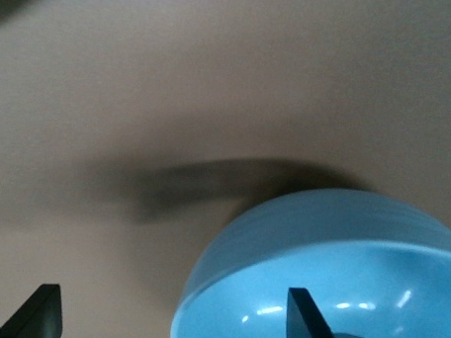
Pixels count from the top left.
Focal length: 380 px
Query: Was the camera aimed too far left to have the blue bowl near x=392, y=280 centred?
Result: Yes
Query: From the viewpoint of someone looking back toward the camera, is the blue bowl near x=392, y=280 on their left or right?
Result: Left
